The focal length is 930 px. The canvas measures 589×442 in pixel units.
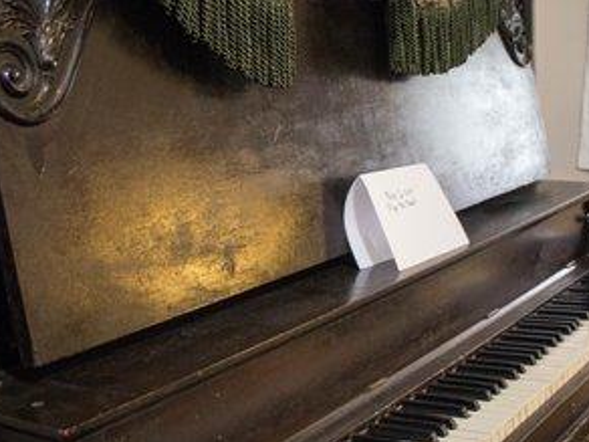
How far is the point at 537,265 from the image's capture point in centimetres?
207

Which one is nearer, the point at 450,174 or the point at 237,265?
the point at 237,265

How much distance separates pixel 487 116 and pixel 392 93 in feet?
1.37

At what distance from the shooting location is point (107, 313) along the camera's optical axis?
104 centimetres

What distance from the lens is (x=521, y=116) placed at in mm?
2153

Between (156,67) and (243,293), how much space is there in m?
0.34

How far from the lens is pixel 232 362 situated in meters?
1.05

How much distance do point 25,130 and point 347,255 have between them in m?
0.66

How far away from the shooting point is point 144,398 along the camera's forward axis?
3.06 ft

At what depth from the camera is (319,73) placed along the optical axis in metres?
1.45

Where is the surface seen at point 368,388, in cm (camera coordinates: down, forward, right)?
(24, 137, 11)

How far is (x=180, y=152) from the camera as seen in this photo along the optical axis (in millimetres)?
1170

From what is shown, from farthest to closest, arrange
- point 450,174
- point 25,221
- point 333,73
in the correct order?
point 450,174 > point 333,73 > point 25,221

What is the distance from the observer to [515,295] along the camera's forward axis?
1.94 m

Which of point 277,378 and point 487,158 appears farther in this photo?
point 487,158

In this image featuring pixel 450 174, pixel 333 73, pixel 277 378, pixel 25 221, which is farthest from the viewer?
pixel 450 174

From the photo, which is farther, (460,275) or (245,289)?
(460,275)

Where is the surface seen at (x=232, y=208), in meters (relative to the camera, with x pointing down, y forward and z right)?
(-0.02, 1.24, -0.08)

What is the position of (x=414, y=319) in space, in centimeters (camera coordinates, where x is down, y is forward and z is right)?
(16, 151, 19)

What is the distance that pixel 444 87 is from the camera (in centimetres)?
183

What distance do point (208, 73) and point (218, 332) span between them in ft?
1.12

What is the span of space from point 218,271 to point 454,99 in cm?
82

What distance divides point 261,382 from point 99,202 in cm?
31
